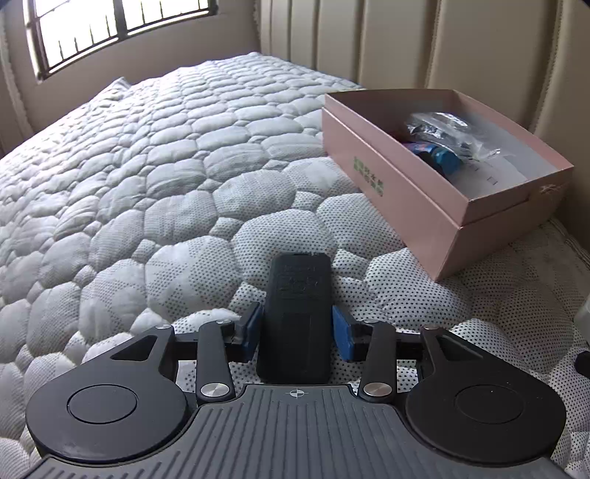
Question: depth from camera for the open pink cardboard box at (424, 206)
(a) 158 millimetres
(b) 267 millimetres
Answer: a

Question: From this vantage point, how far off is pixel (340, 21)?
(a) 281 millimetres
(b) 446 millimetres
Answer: b

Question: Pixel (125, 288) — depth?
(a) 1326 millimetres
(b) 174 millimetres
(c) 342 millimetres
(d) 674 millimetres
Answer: b

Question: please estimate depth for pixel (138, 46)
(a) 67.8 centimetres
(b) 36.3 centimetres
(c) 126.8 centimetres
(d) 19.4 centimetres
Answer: c

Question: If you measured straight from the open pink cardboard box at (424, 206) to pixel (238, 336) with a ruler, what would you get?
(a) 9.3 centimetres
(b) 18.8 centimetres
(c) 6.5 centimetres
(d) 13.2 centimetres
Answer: d

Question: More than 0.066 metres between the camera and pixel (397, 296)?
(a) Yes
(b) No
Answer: a

